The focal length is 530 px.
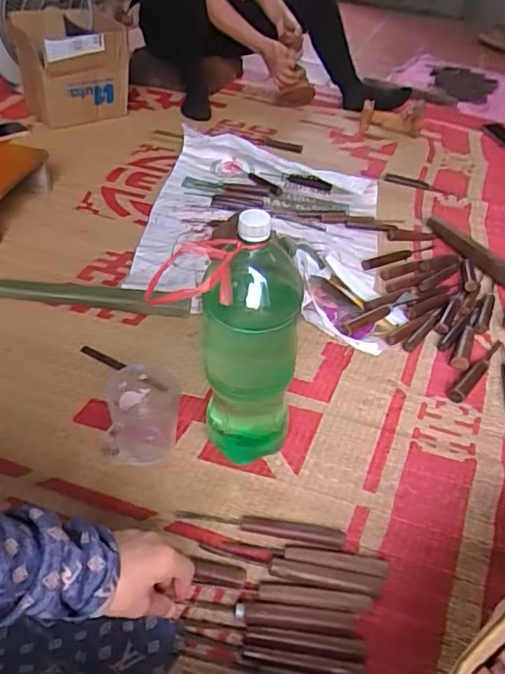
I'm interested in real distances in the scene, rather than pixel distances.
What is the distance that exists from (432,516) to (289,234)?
1.958 ft

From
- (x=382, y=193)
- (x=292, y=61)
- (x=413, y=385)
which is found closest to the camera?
(x=413, y=385)

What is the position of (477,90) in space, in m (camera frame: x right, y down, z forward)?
(0.731, -0.799, 1.734)

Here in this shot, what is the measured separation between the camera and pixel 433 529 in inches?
24.61

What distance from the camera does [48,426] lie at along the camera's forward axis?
2.278 ft

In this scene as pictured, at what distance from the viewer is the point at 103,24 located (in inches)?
53.29

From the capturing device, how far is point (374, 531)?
618 mm

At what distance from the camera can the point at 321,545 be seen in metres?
0.594

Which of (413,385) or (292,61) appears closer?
(413,385)

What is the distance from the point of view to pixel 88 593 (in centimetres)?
41.1

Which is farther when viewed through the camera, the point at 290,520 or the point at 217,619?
the point at 290,520

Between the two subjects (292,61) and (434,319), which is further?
(292,61)

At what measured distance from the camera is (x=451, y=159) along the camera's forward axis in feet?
4.476

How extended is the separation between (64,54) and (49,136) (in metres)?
0.197

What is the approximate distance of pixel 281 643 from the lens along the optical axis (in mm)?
515

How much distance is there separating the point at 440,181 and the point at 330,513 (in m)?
0.982

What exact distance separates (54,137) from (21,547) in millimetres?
1222

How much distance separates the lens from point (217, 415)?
664mm

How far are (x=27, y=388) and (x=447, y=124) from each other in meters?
1.334

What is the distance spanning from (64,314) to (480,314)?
27.13 inches

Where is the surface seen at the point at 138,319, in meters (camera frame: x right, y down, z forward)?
(-0.184, -0.029, 0.863)

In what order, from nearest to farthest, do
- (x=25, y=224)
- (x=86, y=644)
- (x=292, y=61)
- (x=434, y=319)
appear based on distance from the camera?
(x=86, y=644) → (x=434, y=319) → (x=25, y=224) → (x=292, y=61)

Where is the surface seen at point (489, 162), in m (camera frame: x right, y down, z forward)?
(0.591, -0.436, 1.335)
